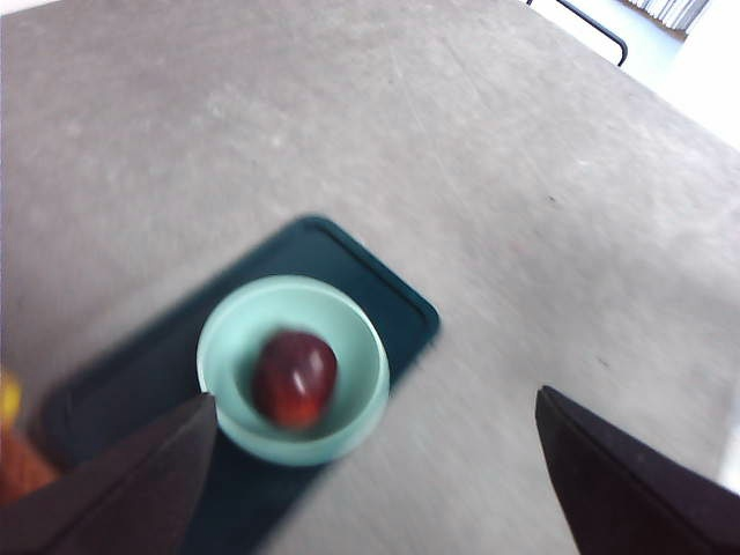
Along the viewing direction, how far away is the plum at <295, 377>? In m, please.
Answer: Its depth is about 0.351 meters.
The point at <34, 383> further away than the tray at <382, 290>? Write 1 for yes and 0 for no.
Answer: 0
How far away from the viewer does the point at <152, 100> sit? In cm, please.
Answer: I'd estimate 51.8 centimeters.
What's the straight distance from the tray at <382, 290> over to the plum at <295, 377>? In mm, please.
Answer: Around 138 millimeters.
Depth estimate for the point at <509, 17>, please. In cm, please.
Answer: Depth: 81.9 centimeters.
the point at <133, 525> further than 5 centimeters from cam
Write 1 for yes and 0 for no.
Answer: 1
